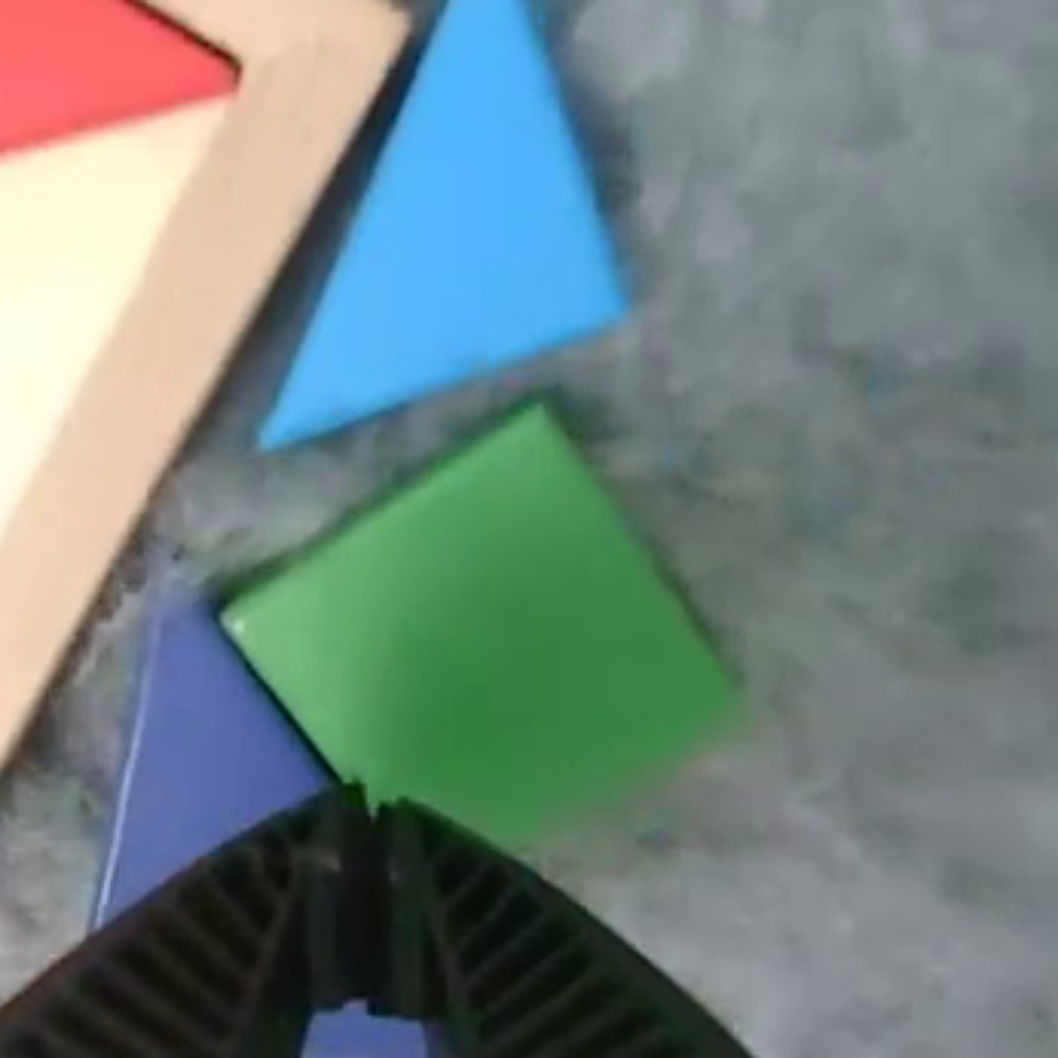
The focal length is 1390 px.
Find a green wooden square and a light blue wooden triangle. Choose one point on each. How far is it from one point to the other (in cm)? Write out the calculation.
Green wooden square: at (481, 634), depth ≈ 12.4 cm
Light blue wooden triangle: at (457, 230), depth ≈ 11.1 cm
Offset in the image plane ≈ 3.3 cm
Depth offset = 12.4 - 11.1 = 1.3 cm
Total distance = sqrt(offset in the image plane^2 + depth offset^2) = sqrt(3.3^2 + 1.3^2) = 3.5 cm
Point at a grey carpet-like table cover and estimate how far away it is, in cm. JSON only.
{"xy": [1053, 487], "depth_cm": 12.4}
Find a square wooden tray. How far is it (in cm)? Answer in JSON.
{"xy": [74, 582], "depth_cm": 12.4}
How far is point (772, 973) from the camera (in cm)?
14.1
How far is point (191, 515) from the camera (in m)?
0.128
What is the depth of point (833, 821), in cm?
13.5
